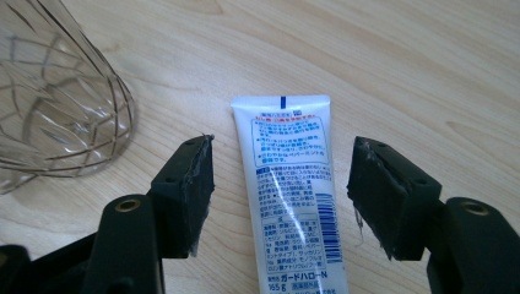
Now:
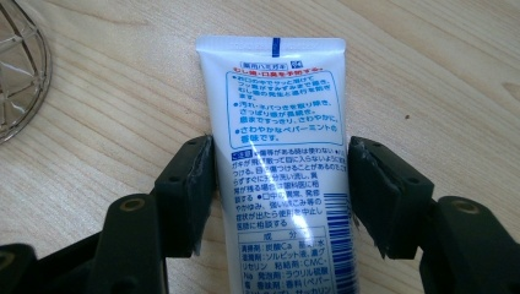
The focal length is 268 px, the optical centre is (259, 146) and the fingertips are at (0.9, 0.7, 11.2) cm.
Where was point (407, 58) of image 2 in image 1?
[375, 106]
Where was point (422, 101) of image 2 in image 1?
[388, 135]
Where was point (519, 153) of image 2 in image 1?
[463, 171]
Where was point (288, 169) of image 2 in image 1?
[292, 178]
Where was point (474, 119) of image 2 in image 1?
[427, 147]
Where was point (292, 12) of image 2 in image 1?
[294, 79]
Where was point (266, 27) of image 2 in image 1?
[277, 89]
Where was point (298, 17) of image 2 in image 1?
[298, 82]
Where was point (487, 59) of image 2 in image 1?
[433, 105]
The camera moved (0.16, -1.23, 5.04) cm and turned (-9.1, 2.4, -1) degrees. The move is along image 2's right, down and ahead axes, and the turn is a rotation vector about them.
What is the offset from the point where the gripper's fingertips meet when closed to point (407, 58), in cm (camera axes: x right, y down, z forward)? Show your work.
Match in image 1: (375, 106)
Lens distortion: small
With the camera's turn undone = (375, 106) rotated by (9.1, -2.4, 1) degrees = (367, 64)
Disparity in x = 367 - 407 = -40 px
Pixels from centre = 367 - 259 = 108 px
Depth = (focal length · move right - pixels from centre · move ahead) / disparity = (268 · 0.16 - 108 · 5.04) / (-40) = (42.88 - 544.32) / (-40) = -501.44 / (-40) = 12.5 cm
Right of the camera = (x - centre x) · depth / focal length = (407 - 259) · 12.5 / 268 = 6.9 cm
Down from the camera = (y - centre y) · depth / focal length = (58 - 146) · 12.5 / 268 = -4.1 cm
Offset = (right, down, depth) - fingertips = (6.9, -4.1, 12.5) - (0.9, 0.7, 11.2) = (6.0, -4.8, 1.3) cm
Between the fingers? no
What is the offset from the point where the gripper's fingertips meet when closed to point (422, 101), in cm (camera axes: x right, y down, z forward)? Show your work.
Match in image 1: (388, 135)
Lens distortion: small
With the camera's turn undone = (388, 135) rotated by (9.1, -2.4, 1) degrees = (377, 95)
Disparity in x = 377 - 422 = -45 px
Pixels from centre = 377 - 259 = 118 px
Depth = (focal length · move right - pixels from centre · move ahead) / disparity = (268 · 0.16 - 118 · 5.04) / (-45) = (42.88 - 594.72) / (-45) = -551.84 / (-45) = 12.3 cm
Right of the camera = (x - centre x) · depth / focal length = (422 - 259) · 12.3 / 268 = 7.5 cm
Down from the camera = (y - centre y) · depth / focal length = (101 - 146) · 12.3 / 268 = -2.1 cm
Offset = (right, down, depth) - fingertips = (7.5, -2.1, 12.3) - (0.9, 0.7, 11.2) = (6.6, -2.8, 1.1) cm
Between the fingers? no
